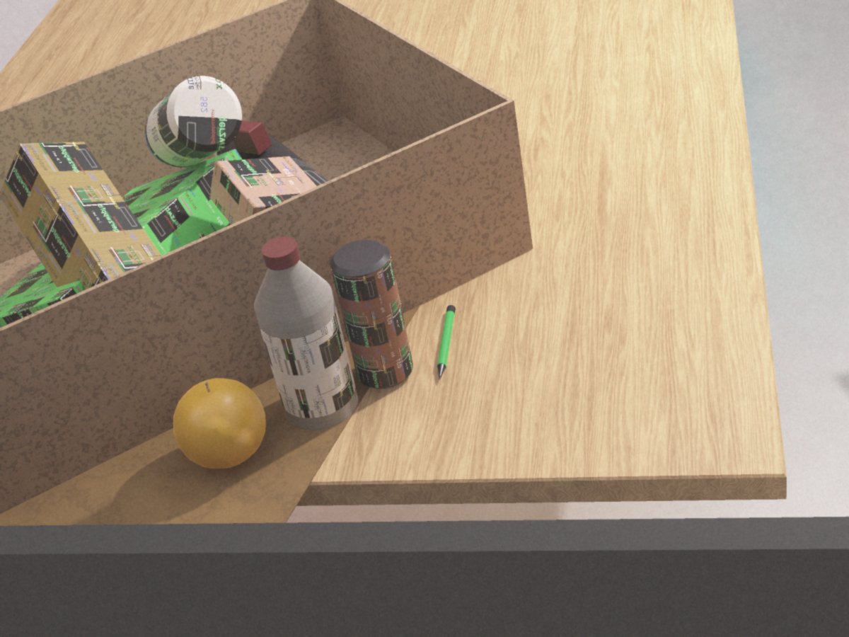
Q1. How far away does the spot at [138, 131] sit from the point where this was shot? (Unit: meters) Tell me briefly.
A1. From the viewpoint of this photo, the spot at [138, 131] is 1.50 m away.

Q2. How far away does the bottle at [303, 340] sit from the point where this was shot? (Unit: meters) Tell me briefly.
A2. From the viewpoint of this photo, the bottle at [303, 340] is 1.12 m away.

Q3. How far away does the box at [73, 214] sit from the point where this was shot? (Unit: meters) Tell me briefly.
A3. From the viewpoint of this photo, the box at [73, 214] is 1.20 m away.

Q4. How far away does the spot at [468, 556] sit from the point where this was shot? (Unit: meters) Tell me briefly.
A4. From the viewpoint of this photo, the spot at [468, 556] is 0.64 m away.

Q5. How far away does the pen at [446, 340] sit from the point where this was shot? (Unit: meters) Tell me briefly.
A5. From the viewpoint of this photo, the pen at [446, 340] is 1.24 m away.

